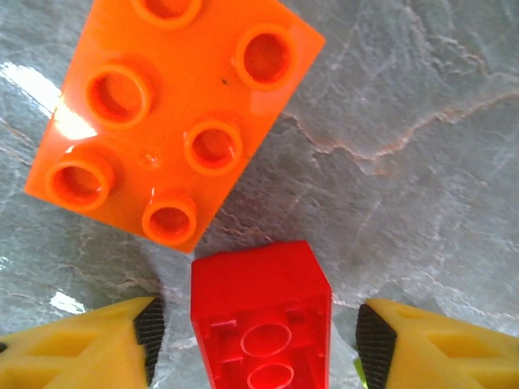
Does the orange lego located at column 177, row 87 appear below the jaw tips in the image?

No

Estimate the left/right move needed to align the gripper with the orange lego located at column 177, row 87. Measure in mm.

Left 13 millimetres

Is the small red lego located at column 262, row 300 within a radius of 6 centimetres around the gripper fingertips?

Yes

